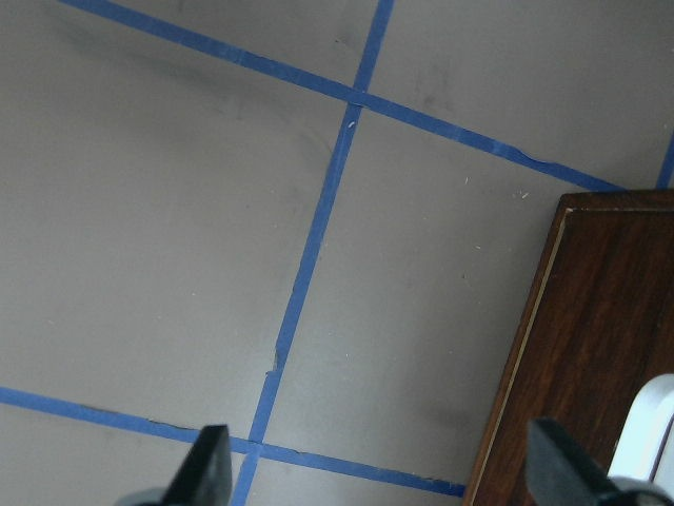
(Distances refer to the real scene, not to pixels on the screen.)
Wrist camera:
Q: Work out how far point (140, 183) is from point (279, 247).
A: about 9.5 cm
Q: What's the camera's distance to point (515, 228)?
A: about 34.8 cm
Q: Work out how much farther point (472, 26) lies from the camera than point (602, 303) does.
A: about 4.8 cm
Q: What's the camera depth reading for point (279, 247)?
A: about 32.2 cm
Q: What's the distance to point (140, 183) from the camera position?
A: about 30.4 cm
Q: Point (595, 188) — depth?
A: about 35.5 cm
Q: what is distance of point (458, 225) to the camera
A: about 34.1 cm
